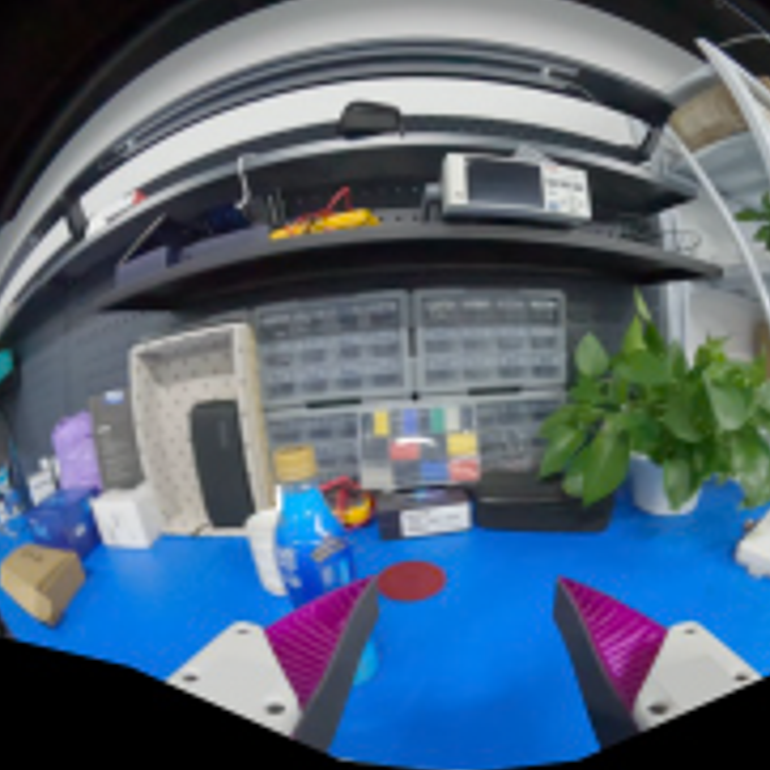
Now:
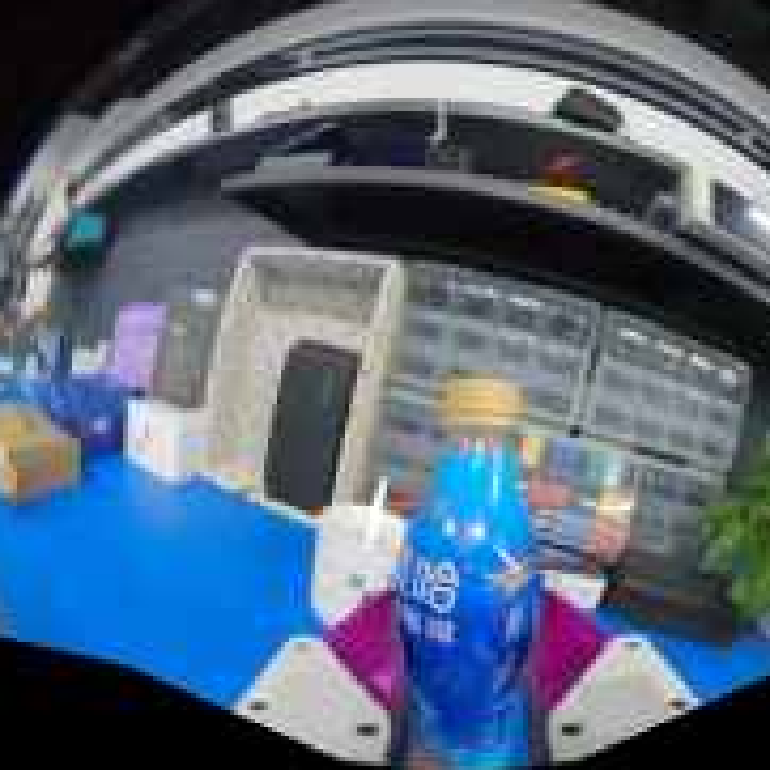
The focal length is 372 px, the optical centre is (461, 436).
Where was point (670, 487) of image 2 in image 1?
[513, 412]
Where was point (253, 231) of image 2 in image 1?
[128, 317]
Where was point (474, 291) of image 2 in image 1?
[304, 317]
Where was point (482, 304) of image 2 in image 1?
[313, 325]
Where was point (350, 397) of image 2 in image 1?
[240, 435]
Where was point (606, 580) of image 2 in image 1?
[470, 503]
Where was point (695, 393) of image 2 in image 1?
[511, 331]
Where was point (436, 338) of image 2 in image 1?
[288, 363]
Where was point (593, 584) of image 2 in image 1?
[459, 509]
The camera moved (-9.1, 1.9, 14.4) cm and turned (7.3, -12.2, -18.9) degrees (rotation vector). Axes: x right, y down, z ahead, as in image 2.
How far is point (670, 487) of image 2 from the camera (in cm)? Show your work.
Match in image 1: (513, 412)
Lens distortion: too large to triangulate
Estimated depth ≈ 50.6 cm
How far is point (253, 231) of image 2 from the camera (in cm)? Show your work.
Match in image 1: (128, 317)
Lens distortion: too large to triangulate
Estimated depth ≈ 66.5 cm
